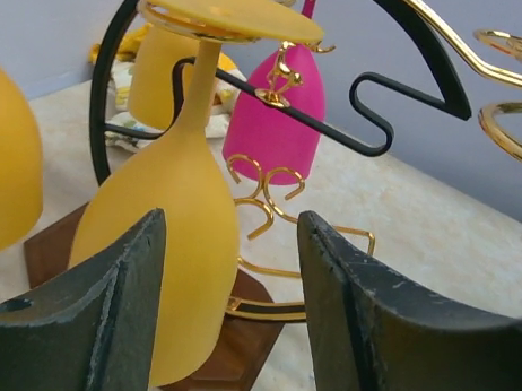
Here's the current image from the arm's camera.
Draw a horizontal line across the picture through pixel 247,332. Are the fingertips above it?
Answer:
Yes.
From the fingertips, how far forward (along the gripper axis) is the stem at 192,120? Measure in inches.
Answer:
Roughly 1.7 in.
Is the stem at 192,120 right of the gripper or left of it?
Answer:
I'm going with left.
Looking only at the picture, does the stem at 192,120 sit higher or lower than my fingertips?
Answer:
In the picture, the stem at 192,120 appears higher than the fingertips.
